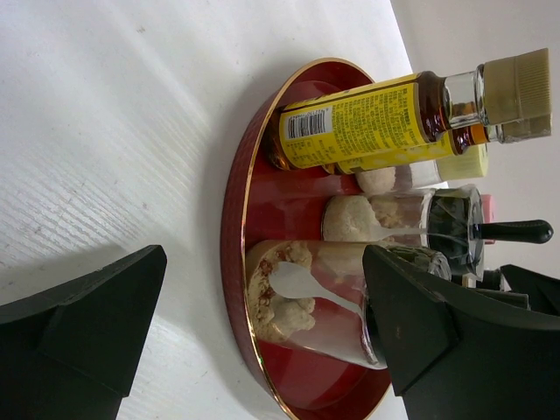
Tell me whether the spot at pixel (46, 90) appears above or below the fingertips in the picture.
In the picture, the spot at pixel (46, 90) is above the fingertips.
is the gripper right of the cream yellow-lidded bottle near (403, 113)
No
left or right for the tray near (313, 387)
I'm going with right.
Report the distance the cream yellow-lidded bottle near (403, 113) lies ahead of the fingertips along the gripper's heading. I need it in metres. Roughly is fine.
Around 0.06 m forward.
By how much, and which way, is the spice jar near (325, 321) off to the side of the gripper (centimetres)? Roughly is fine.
Best guess: 3 cm to the right.
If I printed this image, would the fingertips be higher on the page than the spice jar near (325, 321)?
Yes.
